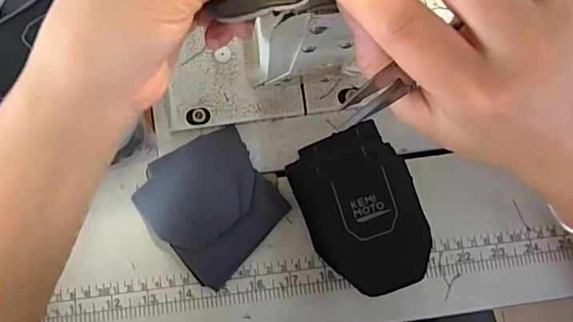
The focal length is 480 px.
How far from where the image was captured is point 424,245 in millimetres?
313

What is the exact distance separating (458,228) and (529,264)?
0.192 feet

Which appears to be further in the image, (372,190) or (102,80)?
(372,190)

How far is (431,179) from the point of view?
35.2cm

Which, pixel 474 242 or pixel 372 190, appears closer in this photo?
pixel 372 190

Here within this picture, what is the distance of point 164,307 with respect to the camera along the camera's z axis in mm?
341

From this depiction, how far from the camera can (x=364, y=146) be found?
33.5 cm

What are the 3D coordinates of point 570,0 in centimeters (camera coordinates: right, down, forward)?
(9.5, -5.4, 16.1)

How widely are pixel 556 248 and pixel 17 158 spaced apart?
1.143ft

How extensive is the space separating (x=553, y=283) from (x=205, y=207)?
0.847ft

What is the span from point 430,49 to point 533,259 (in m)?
0.261

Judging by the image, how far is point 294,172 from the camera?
0.338 m

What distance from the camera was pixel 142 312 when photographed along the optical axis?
340mm

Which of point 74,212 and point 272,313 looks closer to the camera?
point 74,212

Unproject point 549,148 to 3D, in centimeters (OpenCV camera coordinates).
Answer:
(10.9, -0.5, 20.1)

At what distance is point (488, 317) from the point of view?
53.8 centimetres

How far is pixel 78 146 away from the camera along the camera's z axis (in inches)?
8.14

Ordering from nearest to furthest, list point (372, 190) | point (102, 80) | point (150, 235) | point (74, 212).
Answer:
point (102, 80)
point (74, 212)
point (372, 190)
point (150, 235)

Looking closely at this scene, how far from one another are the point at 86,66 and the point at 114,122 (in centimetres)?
3.6

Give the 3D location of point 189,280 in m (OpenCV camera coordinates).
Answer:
(-0.070, 0.086, 0.346)

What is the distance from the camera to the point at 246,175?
0.346m

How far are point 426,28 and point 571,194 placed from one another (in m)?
0.125

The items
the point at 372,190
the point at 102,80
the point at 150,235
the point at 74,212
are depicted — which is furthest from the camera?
the point at 150,235
